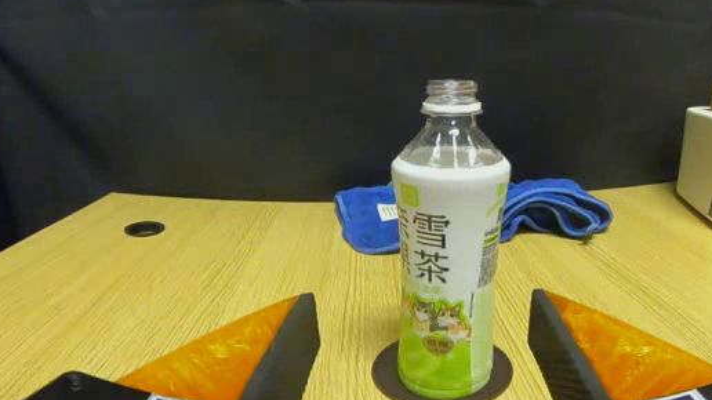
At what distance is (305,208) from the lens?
629 millimetres

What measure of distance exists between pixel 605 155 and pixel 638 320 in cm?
37.8

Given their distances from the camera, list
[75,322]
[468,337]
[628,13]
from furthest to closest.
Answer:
1. [628,13]
2. [75,322]
3. [468,337]

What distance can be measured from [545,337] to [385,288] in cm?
27.9

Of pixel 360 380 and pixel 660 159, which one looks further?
pixel 660 159

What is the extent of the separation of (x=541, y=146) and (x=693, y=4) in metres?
0.36

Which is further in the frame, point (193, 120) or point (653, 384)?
point (193, 120)

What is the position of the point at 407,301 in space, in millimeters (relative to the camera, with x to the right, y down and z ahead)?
(26, 63, 231)

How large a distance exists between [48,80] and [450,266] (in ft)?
2.38

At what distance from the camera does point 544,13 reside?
0.50 m

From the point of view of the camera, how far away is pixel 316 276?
0.43 meters

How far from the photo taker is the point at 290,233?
541 millimetres

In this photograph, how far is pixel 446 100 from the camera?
0.620ft

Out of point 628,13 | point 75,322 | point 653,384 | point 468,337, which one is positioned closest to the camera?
point 653,384

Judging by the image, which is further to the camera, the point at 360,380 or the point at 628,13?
the point at 628,13

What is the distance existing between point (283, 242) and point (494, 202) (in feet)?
1.18

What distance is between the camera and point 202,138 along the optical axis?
2.017 ft

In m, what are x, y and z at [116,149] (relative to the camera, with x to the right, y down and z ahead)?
(-0.385, -0.070, 0.631)

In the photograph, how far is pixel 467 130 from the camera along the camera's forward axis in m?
0.19

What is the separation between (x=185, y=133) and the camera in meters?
0.61

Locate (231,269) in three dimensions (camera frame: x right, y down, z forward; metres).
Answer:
(-0.129, 0.085, 0.441)

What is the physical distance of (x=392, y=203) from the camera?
0.58 m

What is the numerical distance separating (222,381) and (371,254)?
37.5 centimetres
